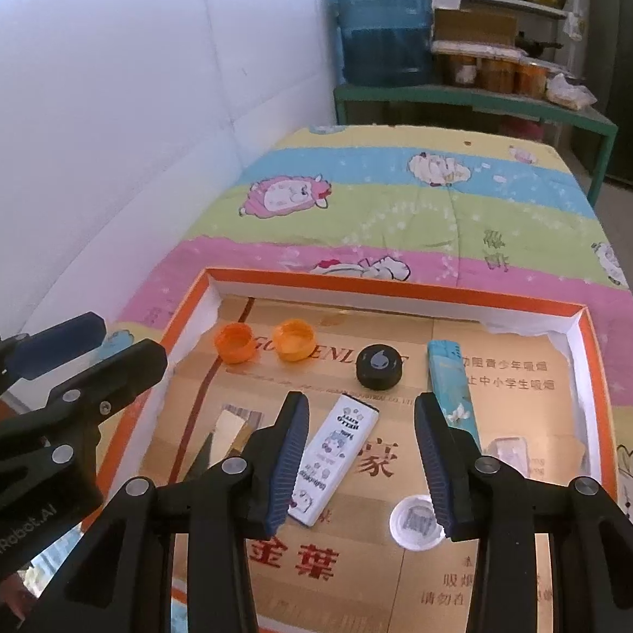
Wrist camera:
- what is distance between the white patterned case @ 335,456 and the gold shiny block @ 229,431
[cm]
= 6.3
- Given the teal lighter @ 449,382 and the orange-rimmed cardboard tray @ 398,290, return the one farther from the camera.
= orange-rimmed cardboard tray
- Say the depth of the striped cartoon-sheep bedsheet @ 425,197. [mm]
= 363
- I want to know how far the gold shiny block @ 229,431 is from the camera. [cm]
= 17.4
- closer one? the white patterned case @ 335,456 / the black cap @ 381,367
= white patterned case
